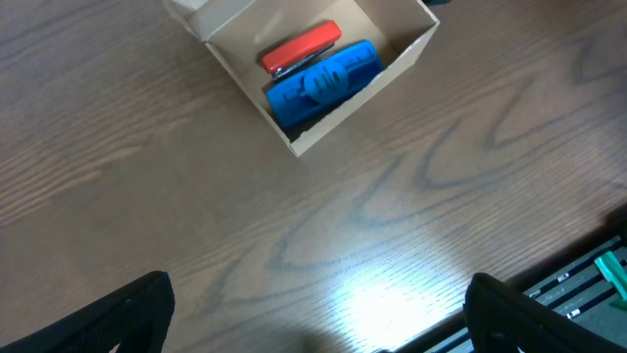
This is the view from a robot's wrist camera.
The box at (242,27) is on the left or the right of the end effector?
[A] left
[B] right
A
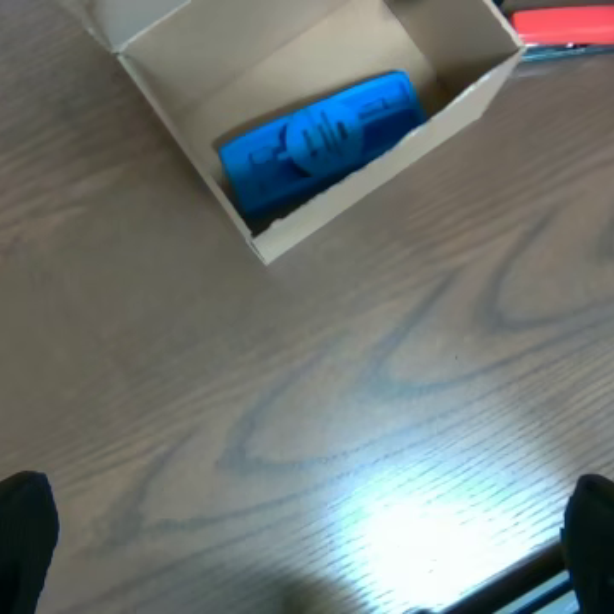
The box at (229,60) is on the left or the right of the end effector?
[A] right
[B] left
B
